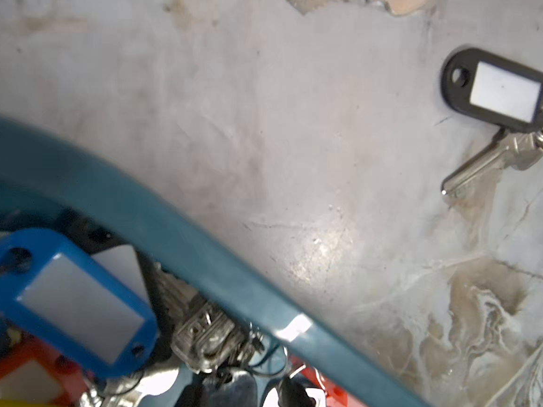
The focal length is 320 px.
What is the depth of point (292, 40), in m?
0.100
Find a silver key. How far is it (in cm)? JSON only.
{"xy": [516, 151], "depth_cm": 12.7}
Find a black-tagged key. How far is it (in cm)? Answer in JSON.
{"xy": [497, 91], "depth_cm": 11.7}
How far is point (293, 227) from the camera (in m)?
0.111
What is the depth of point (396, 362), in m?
0.132
